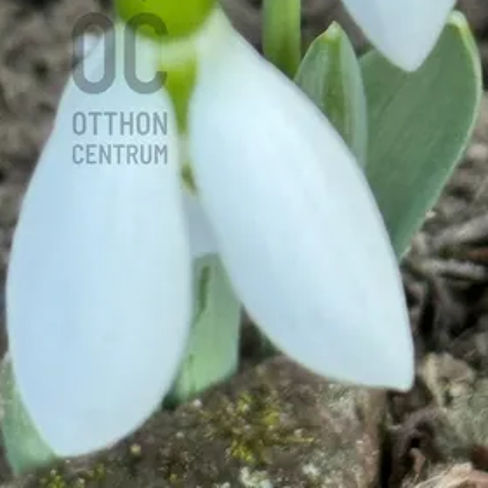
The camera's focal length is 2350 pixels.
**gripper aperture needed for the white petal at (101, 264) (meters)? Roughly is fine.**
0.01 m

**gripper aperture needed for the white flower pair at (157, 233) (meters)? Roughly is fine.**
0.02 m

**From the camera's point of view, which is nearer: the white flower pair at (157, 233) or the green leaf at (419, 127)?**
The white flower pair

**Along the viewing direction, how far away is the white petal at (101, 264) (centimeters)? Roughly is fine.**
12 cm

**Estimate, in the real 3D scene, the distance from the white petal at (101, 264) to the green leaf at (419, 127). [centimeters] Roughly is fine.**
4 cm

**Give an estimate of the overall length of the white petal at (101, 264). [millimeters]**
21 mm

